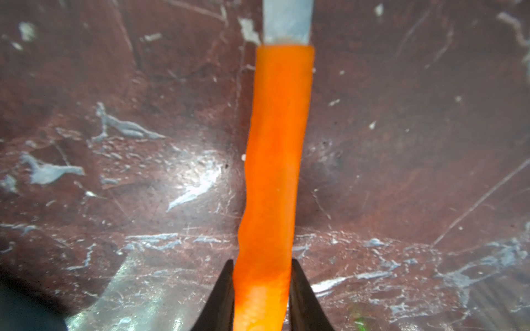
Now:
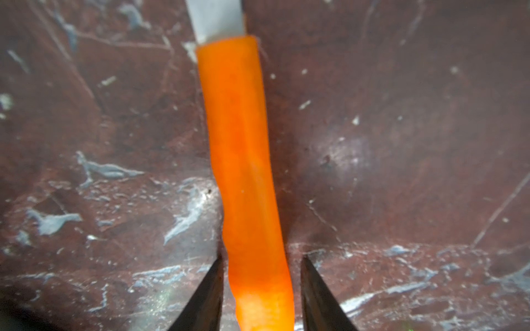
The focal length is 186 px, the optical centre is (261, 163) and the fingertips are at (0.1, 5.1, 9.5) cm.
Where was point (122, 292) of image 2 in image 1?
[109, 253]
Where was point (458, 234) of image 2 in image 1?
[424, 235]
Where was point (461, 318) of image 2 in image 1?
[407, 304]
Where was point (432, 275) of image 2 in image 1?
[396, 267]
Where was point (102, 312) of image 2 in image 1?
[82, 271]
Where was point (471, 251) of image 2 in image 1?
[430, 250]
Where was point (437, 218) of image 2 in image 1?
[412, 220]
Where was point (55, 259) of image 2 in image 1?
[42, 212]
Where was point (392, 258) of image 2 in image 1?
[368, 249]
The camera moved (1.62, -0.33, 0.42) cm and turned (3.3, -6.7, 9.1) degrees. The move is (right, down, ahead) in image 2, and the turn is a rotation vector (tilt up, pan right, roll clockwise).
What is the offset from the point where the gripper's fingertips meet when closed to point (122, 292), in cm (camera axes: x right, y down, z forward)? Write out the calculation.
Same point in image 1: (109, 253)
Lens distortion: small
Corrected for the turn = (109, 253) rotated by (-3.3, 6.7, -9.1) degrees = (154, 279)
Disparity in x = 154 - 122 = 32 px
Pixels from centre = 154 - 261 = -107 px
Depth = (focal length * move right - pixels from centre * move ahead) / disparity = (186 * 1.62 - (-107) * 0.42) / 32 = (301.32 - (-44.94)) / 32 = 346.26 / 32 = 10.8 cm
Right of the camera: about -8.1 cm
Down from the camera: about 7.0 cm
From the fingertips = (right, down, depth) - fingertips = (-8.1, 7.0, 10.8) - (0.1, 5.1, 9.5) = (-8.2, 1.9, 1.3) cm
Between the fingers? no
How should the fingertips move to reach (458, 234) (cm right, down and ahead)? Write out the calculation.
Same point in image 1: (424, 235)
Lens distortion: small
Corrected for the turn = (424, 235) rotated by (-3.3, 6.7, -9.1) degrees = (484, 225)
Disparity in x = 484 - 458 = 26 px
Pixels from centre = 484 - 261 = 223 px
Depth = (focal length * move right - pixels from centre * move ahead) / disparity = (186 * 1.62 - 223 * 0.42) / 26 = (301.32 - 93.66) / 26 = 207.66 / 26 = 8.0 cm
Right of the camera: about 8.5 cm
Down from the camera: about 2.9 cm
From the fingertips = (right, down, depth) - fingertips = (8.5, 2.9, 8.0) - (0.1, 5.1, 9.5) = (8.4, -2.2, -1.5) cm
Between the fingers? no
